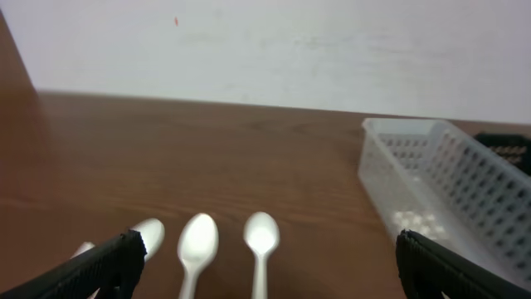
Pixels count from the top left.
### Estimate the camera's range to the black basket located at 509,145.
36.6 cm.

### Relative to the gripper, how far over to the left or right is the black basket located at 509,145?
Right 33.3 cm.

